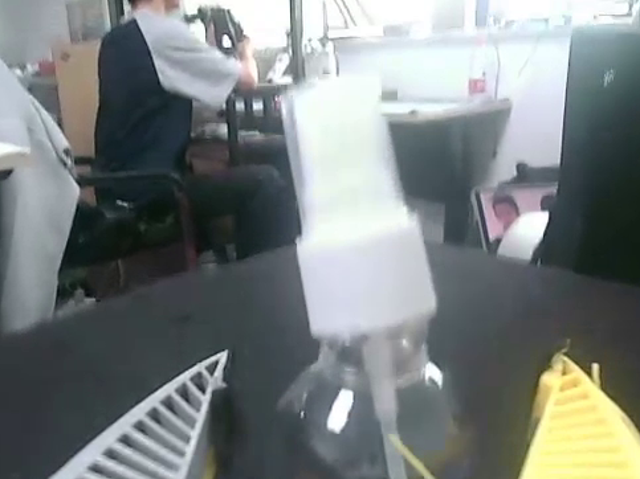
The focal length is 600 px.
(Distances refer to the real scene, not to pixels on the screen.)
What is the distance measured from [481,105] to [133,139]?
1224 mm

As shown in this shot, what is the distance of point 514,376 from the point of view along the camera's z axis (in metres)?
0.300

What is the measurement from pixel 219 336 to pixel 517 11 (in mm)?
2267

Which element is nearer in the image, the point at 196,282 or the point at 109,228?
the point at 196,282

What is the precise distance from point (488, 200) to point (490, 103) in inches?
33.27

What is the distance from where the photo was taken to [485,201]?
1438mm

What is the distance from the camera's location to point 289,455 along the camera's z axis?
0.114 metres

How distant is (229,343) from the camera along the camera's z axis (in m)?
0.335

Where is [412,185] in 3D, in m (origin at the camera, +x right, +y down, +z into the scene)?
(0.348, -0.201, 2.267)

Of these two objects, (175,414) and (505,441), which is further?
(505,441)

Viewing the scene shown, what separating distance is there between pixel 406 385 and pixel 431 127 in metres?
2.160

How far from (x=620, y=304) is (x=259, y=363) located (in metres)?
0.233

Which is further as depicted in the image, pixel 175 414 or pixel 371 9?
pixel 371 9

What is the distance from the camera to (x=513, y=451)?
24.4 centimetres

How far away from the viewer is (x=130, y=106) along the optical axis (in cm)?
157.2

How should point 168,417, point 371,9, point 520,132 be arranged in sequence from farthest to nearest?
point 371,9 > point 520,132 > point 168,417

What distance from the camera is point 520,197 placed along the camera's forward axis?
1393mm

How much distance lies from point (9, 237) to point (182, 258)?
20.25 inches

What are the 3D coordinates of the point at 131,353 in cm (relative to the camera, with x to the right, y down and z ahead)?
(-10.3, 6.3, 32.6)

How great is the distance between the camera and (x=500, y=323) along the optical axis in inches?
14.09

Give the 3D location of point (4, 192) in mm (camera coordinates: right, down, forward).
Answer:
(-689, -103, 1303)

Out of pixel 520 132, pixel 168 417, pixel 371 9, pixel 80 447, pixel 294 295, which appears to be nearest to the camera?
pixel 168 417

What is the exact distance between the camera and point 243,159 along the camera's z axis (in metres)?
1.887
